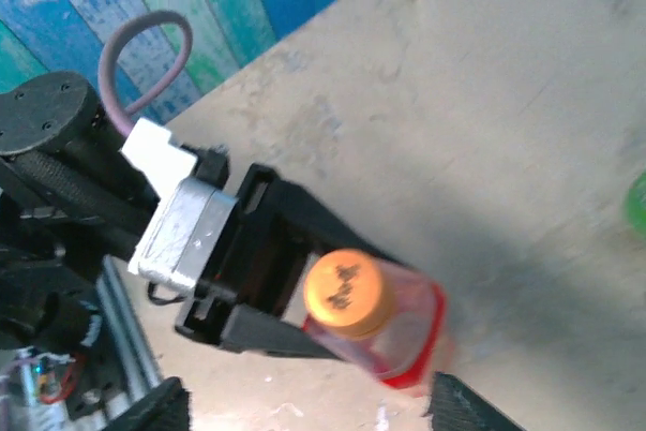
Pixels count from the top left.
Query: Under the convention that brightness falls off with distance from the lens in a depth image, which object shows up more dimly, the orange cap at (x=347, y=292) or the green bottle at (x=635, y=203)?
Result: the green bottle
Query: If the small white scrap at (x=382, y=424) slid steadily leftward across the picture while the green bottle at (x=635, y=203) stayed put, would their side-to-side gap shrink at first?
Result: no
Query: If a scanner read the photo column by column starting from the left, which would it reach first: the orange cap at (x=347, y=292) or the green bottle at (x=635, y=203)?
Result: the orange cap
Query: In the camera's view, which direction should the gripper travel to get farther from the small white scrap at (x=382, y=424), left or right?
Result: left
